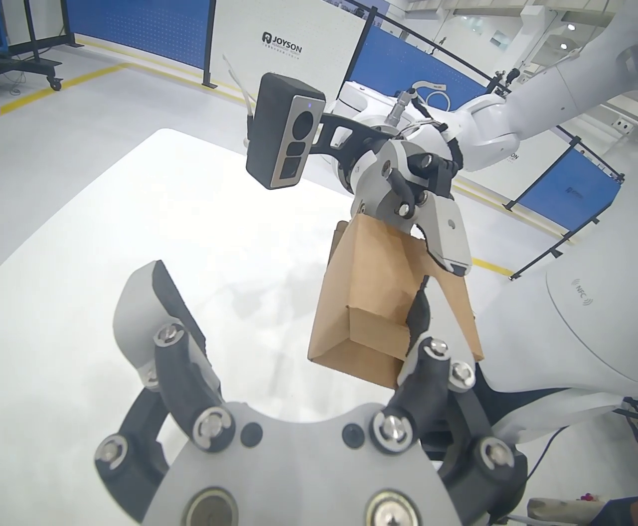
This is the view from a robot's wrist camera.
How far from the camera would you say point (292, 480) is (inches)? Round it. Leave out the unit. 2
Is point (239, 168) nearer to the camera than point (331, 49), or the other way round? point (239, 168)
Are the camera and point (159, 248) separated by more than 20 in? no
How far off is point (215, 361) from whoever took this picture (inches)? Round it. Leave out the unit. 12
closer to camera: point (261, 423) or point (292, 331)? point (261, 423)
